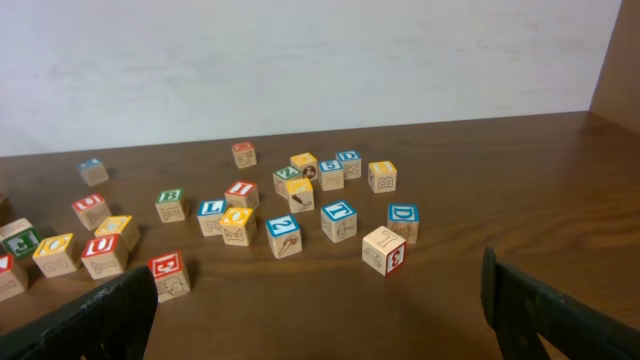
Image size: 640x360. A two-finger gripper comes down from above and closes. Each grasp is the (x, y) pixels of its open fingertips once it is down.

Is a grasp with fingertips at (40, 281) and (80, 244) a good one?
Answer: Yes

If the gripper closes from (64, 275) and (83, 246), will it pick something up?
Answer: Yes

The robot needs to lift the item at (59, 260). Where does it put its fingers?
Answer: [[35, 267], [90, 255]]

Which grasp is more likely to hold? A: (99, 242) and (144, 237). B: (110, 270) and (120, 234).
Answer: A

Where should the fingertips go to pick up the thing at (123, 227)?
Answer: [[76, 276], [136, 263]]

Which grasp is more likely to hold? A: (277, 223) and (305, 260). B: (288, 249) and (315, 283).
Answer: A

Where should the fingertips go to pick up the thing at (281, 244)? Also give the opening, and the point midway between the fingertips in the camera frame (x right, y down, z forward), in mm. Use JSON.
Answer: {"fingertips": [[260, 251], [307, 234]], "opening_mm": 54, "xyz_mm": [-34, 69, 347]}

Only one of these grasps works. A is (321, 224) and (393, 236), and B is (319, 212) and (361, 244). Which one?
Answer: B

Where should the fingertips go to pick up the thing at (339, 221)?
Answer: [[317, 234], [359, 220]]

